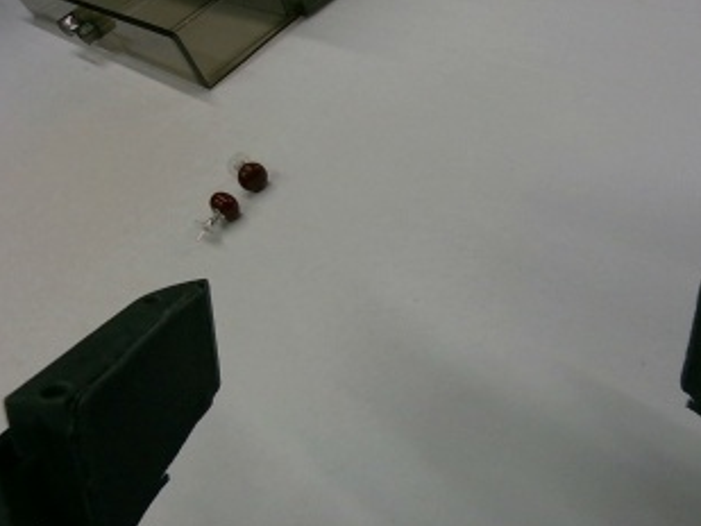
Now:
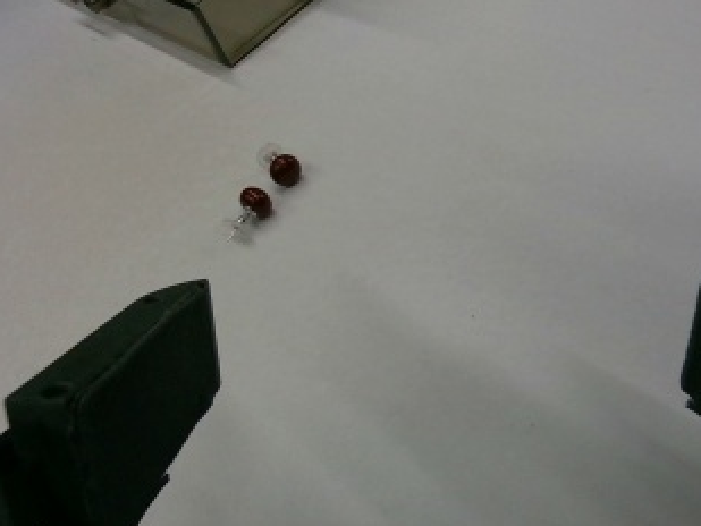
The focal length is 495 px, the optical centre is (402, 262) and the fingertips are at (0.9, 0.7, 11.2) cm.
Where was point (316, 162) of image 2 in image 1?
[283, 169]
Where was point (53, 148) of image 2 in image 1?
[45, 165]
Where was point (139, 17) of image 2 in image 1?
[128, 46]
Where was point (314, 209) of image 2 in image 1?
[281, 213]
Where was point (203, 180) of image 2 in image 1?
[179, 188]
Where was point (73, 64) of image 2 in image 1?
[67, 91]
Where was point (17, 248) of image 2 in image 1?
[8, 255]
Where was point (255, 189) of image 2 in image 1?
[223, 194]
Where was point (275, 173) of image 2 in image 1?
[243, 180]
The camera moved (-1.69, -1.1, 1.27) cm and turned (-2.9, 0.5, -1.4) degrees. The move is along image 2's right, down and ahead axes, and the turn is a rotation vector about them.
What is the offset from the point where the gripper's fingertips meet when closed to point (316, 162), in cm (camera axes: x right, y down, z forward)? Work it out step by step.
In image 1: (283, 169)
Lens distortion: small
Corrected for the turn = (283, 169) rotated by (2.9, -0.5, 1.4) degrees = (280, 140)
Shift in x = 280 - 316 = -36 px
Pixels from centre = 280 - 402 = -122 px
Depth = (focal length · move right - pixels from centre · move ahead) / shift = (495 · (-1.69) - (-122) · 1.27) / (-36) = (-836.55 - (-154.94)) / (-36) = -681.61 / (-36) = 18.9 cm
Right of the camera = (x - centre x) · depth / focal length = (316 - 402) · 18.9 / 495 = -3.3 cm
Down from the camera = (y - centre y) · depth / focal length = (162 - 262) · 18.9 / 495 = -3.8 cm
Offset = (right, down, depth) - fingertips = (-3.3, -3.8, 18.9) - (0.9, 0.7, 11.2) = (-4.2, -4.5, 7.7) cm
Between the fingers? no
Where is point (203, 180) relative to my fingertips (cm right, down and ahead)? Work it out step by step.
In image 1: (179, 188)
Lens distortion: small
Corrected for the turn = (179, 188) rotated by (2.9, -0.5, 1.4) degrees = (174, 156)
Shift in x = 174 - 203 = -29 px
Pixels from centre = 174 - 402 = -228 px
Depth = (focal length · move right - pixels from centre · move ahead) / shift = (495 · (-1.69) - (-228) · 1.27) / (-29) = (-836.55 - (-289.56)) / (-29) = -546.99 / (-29) = 18.9 cm
Right of the camera = (x - centre x) · depth / focal length = (203 - 402) · 18.9 / 495 = -7.6 cm
Down from the camera = (y - centre y) · depth / focal length = (180 - 262) · 18.9 / 495 = -3.1 cm
Offset = (right, down, depth) - fingertips = (-7.6, -3.1, 18.9) - (0.9, 0.7, 11.2) = (-8.5, -3.8, 7.7) cm
Between the fingers? no
